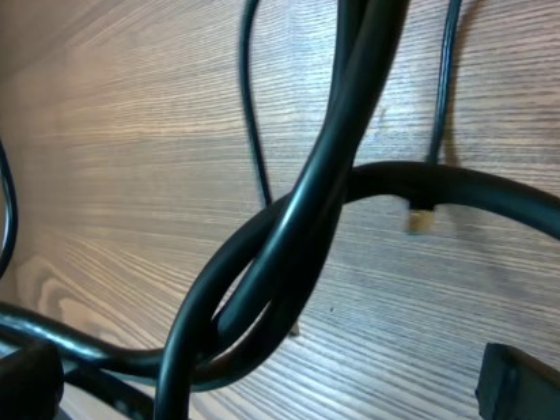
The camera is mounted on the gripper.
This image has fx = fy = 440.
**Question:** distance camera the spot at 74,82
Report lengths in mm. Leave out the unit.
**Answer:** 515

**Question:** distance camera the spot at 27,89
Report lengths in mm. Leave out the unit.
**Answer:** 622

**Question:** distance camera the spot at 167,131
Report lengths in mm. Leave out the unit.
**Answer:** 389

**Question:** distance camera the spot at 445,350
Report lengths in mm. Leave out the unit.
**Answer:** 235

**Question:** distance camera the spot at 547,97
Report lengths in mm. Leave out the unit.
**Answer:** 188

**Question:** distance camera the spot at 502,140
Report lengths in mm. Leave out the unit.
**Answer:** 203

